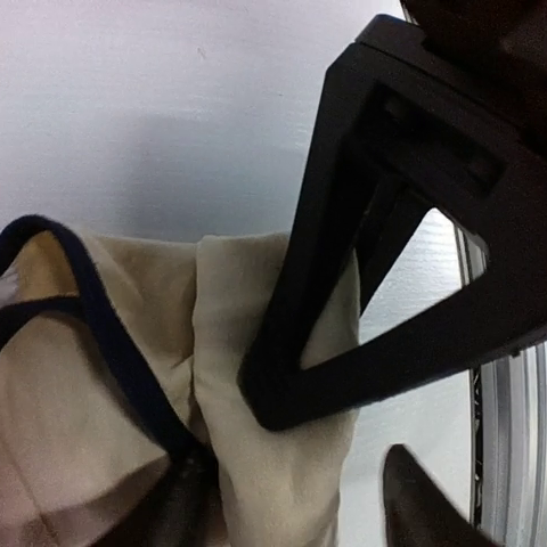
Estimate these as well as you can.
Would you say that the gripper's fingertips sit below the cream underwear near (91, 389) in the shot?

Yes.

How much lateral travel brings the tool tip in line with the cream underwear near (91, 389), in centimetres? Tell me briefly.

Looks like 4.8 centimeters left.

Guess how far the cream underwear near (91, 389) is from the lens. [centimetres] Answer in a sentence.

The camera is 8.0 centimeters from the cream underwear near (91, 389).

